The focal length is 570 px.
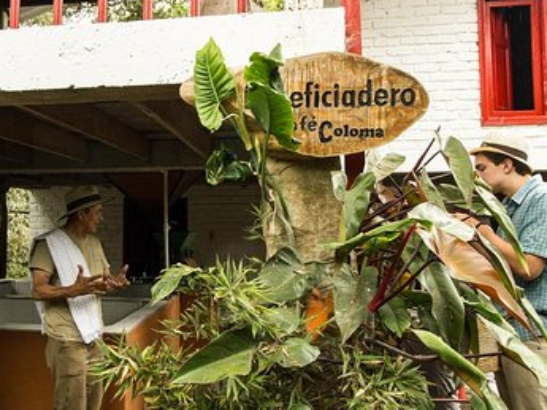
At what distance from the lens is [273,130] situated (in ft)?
5.64

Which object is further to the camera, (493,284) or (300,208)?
(300,208)

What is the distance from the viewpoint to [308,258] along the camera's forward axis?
1912 millimetres

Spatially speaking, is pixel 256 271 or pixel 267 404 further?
pixel 256 271

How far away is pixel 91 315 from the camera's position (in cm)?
343

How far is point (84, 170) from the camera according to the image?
5.71m

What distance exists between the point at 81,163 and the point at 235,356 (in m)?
4.65

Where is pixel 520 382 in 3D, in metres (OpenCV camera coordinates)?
(1.10, 0.80, 2.80)

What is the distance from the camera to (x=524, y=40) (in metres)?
6.76

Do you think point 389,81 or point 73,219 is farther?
point 73,219

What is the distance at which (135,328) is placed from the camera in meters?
4.15

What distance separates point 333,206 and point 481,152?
4.52 feet

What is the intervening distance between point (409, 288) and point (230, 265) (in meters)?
0.56

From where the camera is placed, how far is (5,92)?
8.39ft

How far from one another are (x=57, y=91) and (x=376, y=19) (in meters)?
4.50

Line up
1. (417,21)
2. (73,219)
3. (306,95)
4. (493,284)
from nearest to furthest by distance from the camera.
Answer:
(493,284) < (306,95) < (73,219) < (417,21)

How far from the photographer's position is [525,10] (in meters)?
6.64

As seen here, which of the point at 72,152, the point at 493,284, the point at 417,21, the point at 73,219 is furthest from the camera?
the point at 417,21

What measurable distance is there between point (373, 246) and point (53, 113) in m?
2.37

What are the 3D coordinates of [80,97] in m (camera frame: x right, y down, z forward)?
(-0.93, -0.52, 2.66)

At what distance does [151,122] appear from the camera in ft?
15.4

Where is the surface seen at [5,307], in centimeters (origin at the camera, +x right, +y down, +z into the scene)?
(-267, 103, 541)

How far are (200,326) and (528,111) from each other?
571 centimetres
